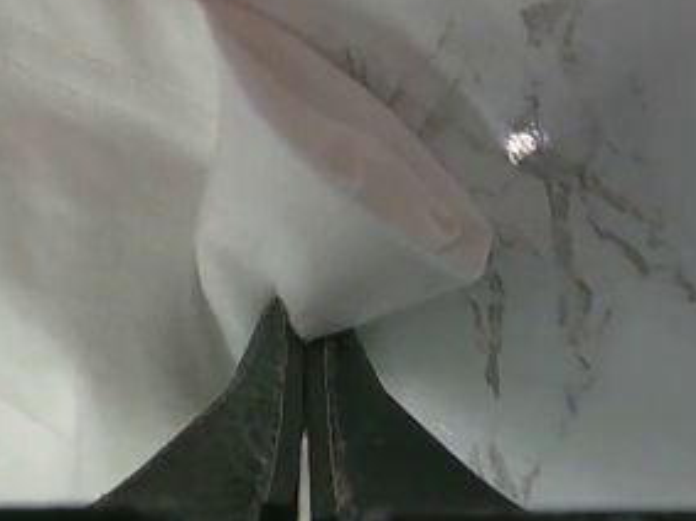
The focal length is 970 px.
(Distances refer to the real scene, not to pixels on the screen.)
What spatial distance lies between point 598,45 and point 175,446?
0.230 feet

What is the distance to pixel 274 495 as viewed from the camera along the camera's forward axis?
0.082 m

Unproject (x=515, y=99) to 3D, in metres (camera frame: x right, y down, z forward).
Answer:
(0.022, -0.021, 0.126)

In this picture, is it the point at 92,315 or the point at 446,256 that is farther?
the point at 92,315

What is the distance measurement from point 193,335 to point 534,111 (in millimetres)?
68

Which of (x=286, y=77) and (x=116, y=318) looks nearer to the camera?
(x=286, y=77)

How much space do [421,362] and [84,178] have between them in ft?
0.208

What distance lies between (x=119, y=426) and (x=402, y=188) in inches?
2.95

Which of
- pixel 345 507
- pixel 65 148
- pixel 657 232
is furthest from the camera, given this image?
pixel 65 148

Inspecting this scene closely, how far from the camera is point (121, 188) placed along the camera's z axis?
15.7 centimetres

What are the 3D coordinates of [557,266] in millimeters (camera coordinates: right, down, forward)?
(28, 1, 132)

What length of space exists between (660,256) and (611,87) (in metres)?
0.023

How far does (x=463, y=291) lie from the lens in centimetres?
14.0

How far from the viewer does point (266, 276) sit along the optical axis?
14.2 cm

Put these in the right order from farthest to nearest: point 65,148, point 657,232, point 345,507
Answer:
point 65,148, point 657,232, point 345,507

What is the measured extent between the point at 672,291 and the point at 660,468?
0.087ft

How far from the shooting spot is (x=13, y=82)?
0.523 feet

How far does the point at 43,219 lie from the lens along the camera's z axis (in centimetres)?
16.4

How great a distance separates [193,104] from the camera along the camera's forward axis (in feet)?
0.472

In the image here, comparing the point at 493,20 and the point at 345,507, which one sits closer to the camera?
the point at 345,507

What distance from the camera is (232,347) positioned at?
0.508ft

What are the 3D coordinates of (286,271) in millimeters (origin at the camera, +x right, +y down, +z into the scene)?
(-9, 1, 139)

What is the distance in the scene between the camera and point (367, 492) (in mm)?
82
